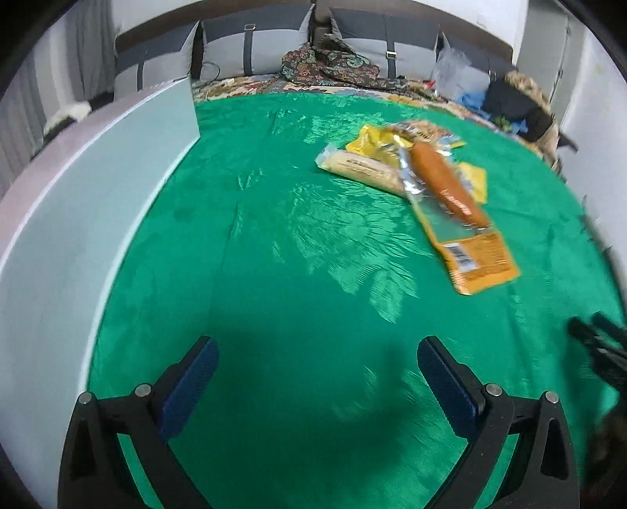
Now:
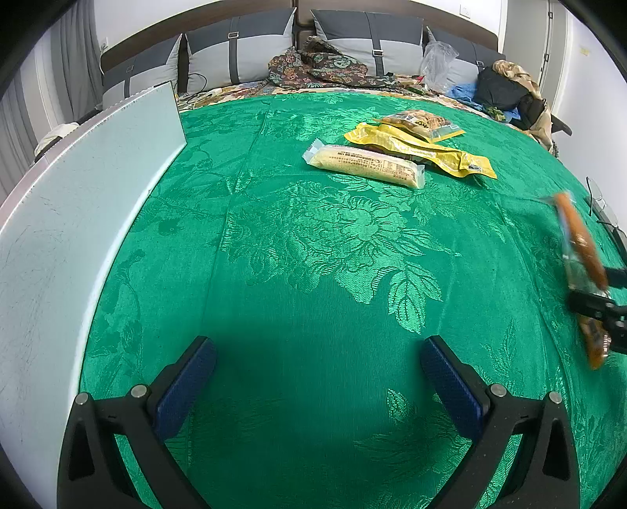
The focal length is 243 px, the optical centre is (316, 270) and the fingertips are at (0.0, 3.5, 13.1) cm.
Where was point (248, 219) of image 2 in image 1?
[256, 214]
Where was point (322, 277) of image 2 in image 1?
[316, 270]
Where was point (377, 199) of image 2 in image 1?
[371, 204]
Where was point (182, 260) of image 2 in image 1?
[193, 248]
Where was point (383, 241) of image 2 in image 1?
[371, 242]
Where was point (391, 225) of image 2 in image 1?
[380, 229]
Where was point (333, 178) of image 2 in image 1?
[334, 182]
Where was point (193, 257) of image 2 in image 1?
[204, 245]
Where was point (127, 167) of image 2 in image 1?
[147, 157]
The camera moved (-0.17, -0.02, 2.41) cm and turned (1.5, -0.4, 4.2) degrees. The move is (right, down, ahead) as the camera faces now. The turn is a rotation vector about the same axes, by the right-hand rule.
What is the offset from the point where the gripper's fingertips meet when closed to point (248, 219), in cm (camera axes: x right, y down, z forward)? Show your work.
In image 1: (256, 214)
Lens distortion: small
Corrected for the turn = (256, 214) rotated by (-1.5, 0.4, -4.2) degrees = (254, 225)
Shift in x = 254 - 248 = 6 px, too small to triangulate
Depth by eye ≈ 16.8 cm
Right of the camera ≈ -4.9 cm
Down from the camera ≈ -3.7 cm
Offset = (right, down, depth) - fingertips = (-4.9, -3.7, 16.8) - (0.0, 3.5, 13.1) = (-4.9, -7.2, 3.7) cm
If I closed now, would that point be between the fingertips? no
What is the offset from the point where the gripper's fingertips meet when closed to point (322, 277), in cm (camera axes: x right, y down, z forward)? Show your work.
In image 1: (316, 270)
Lens distortion: small
Corrected for the turn = (316, 270) rotated by (-1.5, 0.4, -4.2) degrees = (318, 276)
Shift in x = 318 - 322 = -4 px, too small to triangulate
Depth by eye ≈ 13.7 cm
Right of the camera = (x - centre x) * depth / focal length = (322 - 316) * 13.7 / 243 = 0.3 cm
Down from the camera = (y - centre y) * depth / focal length = (277 - 270) * 13.7 / 243 = 0.4 cm
Offset = (right, down, depth) - fingertips = (0.3, 0.4, 13.7) - (0.0, 3.5, 13.1) = (0.3, -3.1, 0.6) cm
If I closed now, would that point be between the fingertips? no
